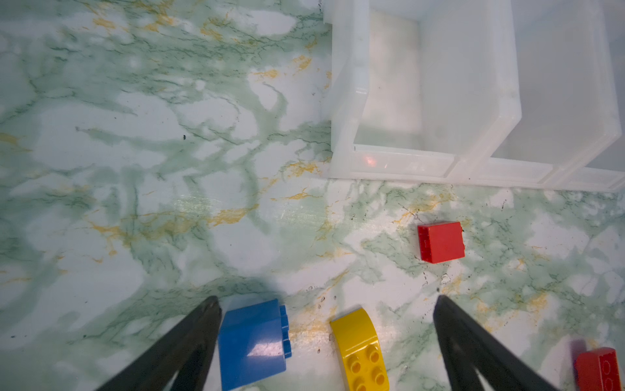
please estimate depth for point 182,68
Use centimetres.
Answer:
Estimated at 17.5 centimetres.
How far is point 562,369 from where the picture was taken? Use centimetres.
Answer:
It's 25.0 centimetres away.
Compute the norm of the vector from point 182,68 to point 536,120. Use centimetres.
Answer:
Close to 34.8 centimetres.
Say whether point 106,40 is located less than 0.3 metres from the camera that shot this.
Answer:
yep
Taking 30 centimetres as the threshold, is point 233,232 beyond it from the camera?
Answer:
nope
